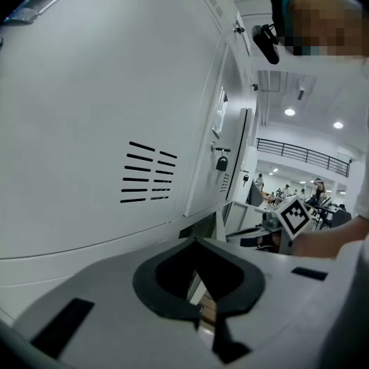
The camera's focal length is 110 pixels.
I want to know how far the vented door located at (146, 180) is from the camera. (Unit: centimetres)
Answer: About 11.7 centimetres.
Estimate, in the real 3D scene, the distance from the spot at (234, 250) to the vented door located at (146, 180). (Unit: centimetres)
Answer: About 10.7 centimetres.
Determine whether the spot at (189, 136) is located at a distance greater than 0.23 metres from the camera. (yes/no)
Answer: No.
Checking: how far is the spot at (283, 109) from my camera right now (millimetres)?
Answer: About 3352 millimetres.
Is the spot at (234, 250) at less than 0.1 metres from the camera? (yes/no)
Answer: Yes.
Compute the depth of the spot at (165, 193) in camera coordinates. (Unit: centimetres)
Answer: About 14.5 centimetres.
